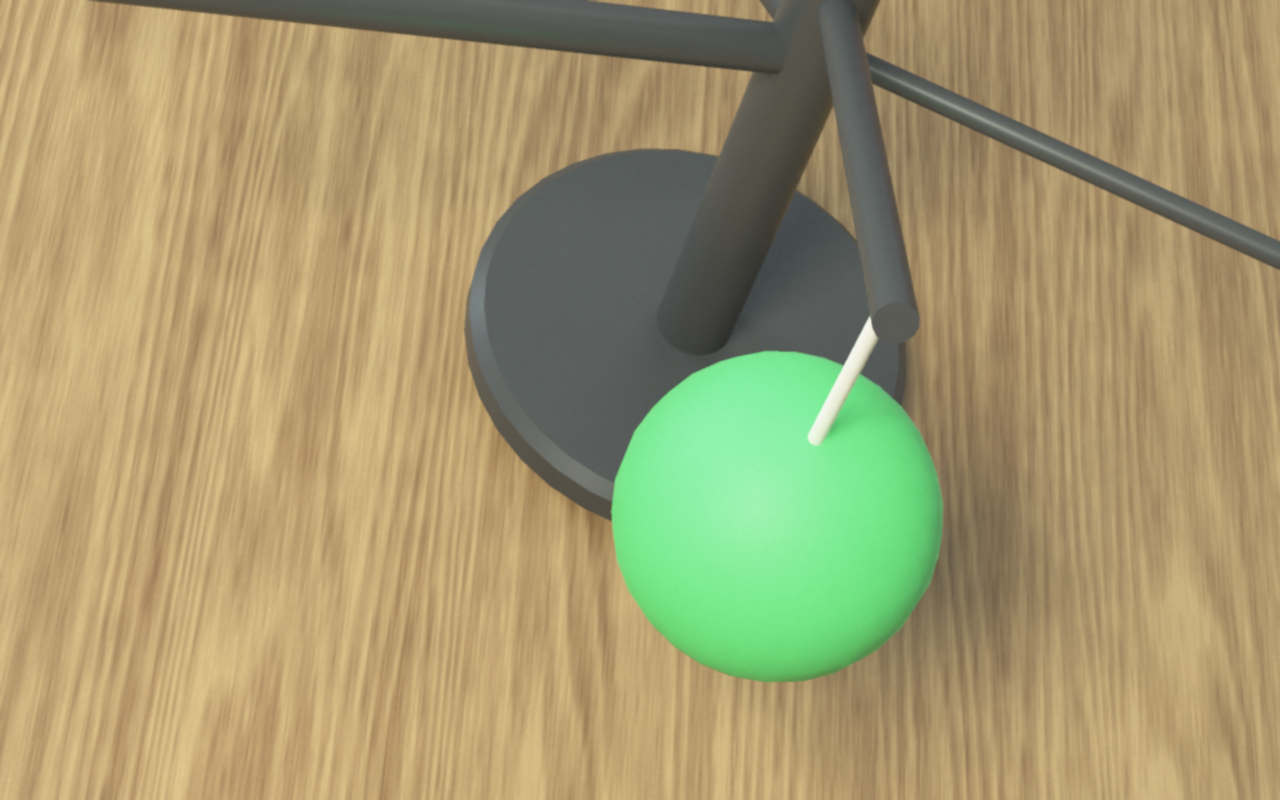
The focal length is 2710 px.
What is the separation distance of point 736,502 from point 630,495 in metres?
0.025

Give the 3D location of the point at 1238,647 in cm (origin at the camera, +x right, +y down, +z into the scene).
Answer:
(14.5, 6.0, 65.7)

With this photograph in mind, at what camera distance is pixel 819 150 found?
2.331ft

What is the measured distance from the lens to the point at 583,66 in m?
0.708

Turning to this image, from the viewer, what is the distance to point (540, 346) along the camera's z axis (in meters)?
0.642

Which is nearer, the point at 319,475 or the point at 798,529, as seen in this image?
the point at 798,529

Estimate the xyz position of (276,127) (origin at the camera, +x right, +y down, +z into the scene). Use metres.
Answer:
(-0.091, -0.068, 0.676)

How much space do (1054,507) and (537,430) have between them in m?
0.133

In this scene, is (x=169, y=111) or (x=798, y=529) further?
(x=169, y=111)

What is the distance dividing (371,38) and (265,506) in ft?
0.467

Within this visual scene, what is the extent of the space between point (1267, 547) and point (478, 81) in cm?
23.2

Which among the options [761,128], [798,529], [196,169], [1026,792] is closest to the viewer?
[798,529]

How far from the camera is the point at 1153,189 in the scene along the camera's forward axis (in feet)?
1.836

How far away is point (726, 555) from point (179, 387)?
194 millimetres

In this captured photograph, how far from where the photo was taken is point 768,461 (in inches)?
19.07

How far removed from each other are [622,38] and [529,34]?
0.020 m

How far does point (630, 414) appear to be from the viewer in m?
0.637

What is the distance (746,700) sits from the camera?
62.0cm

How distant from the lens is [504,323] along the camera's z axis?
25.32 inches

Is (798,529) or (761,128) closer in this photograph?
(798,529)

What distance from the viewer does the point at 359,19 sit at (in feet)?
1.698

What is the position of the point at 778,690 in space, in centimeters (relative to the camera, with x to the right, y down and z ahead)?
(3.2, 6.7, 62.3)

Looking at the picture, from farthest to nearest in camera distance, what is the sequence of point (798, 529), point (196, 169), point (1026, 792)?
point (196, 169) > point (1026, 792) > point (798, 529)
